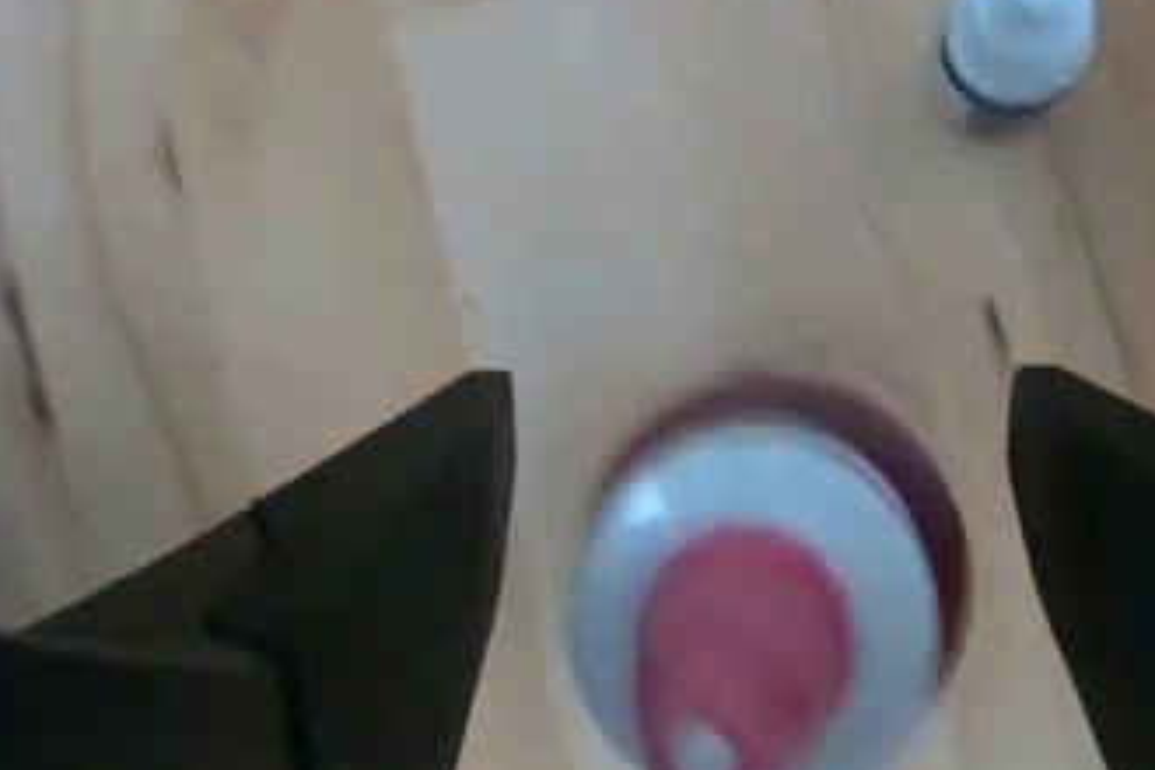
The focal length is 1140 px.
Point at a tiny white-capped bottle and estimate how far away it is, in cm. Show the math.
Pixel: (1020, 26)
Edge pixels: (943, 40), (1093, 40)
Apparent size = 1093 - 943 = 150 px
Physical size ~ 1.8 cm
Depth = focal length * physical size / apparent size = 1140 * 1.8 / 150 = 13.7 cm
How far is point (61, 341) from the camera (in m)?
0.197
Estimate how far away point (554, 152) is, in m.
0.185
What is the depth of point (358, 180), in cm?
19.0
